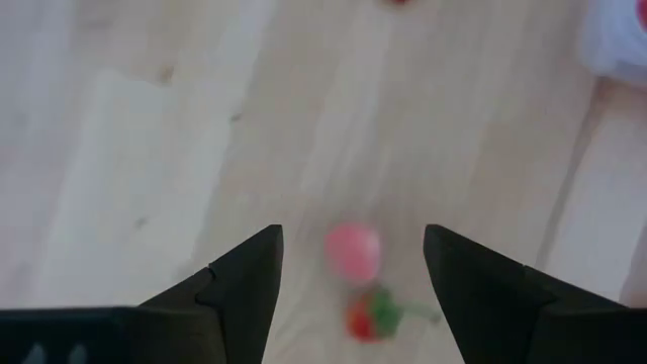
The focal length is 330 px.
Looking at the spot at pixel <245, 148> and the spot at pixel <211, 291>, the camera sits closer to the spot at pixel <211, 291>.
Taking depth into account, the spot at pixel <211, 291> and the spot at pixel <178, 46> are 18 cm apart.
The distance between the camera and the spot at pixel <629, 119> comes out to 17 cm.
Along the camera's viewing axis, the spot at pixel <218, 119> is 19 cm out.
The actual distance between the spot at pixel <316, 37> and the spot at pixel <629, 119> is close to 18 cm.
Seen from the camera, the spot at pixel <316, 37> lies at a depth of 19 cm.
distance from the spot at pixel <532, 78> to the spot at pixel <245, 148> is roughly 17 cm
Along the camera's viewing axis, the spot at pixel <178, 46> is 19 cm out.
